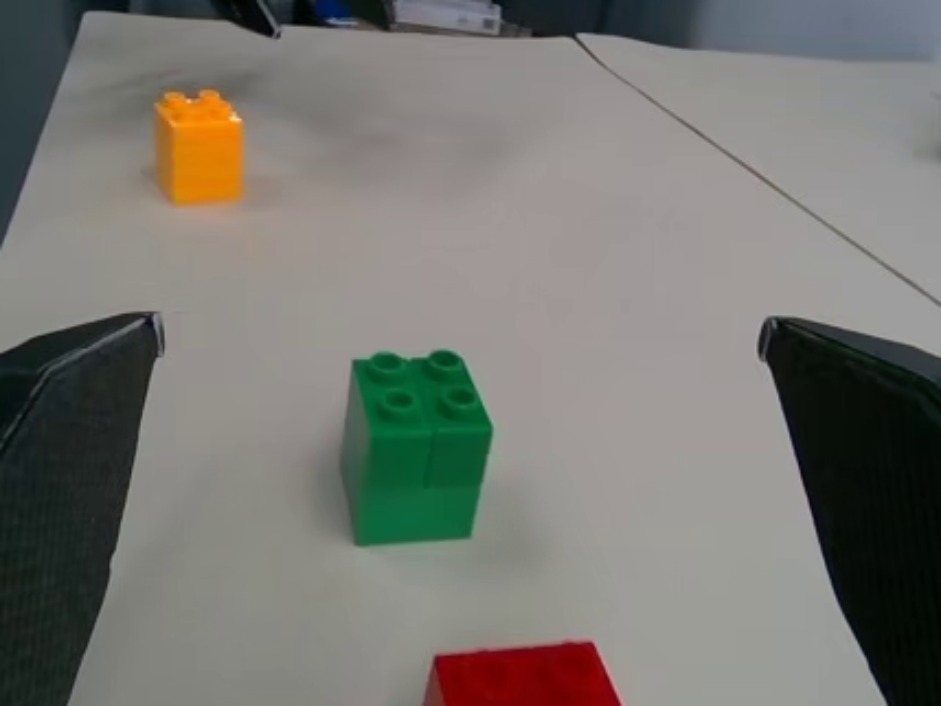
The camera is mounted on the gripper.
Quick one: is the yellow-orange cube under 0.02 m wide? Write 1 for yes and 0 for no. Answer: 0
